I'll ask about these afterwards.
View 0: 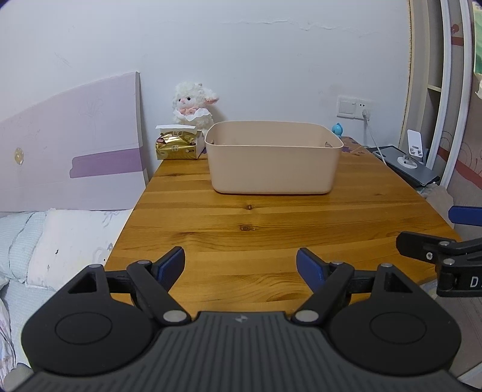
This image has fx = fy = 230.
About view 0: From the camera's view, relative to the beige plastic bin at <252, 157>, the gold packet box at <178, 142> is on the left.
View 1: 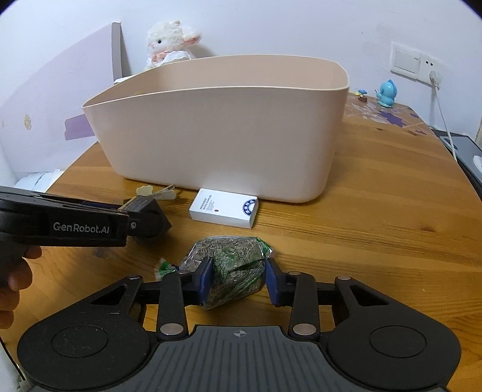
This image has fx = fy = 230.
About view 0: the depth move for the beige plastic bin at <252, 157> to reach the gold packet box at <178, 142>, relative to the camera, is farther
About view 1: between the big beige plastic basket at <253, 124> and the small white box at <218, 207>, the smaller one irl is the small white box.
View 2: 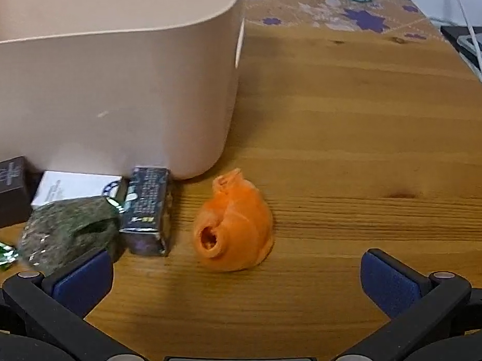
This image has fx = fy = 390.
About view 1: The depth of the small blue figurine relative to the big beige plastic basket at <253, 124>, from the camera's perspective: farther.
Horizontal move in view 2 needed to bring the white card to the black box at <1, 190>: left.
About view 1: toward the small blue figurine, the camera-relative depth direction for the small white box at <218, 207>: farther
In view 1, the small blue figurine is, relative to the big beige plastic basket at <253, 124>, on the right.
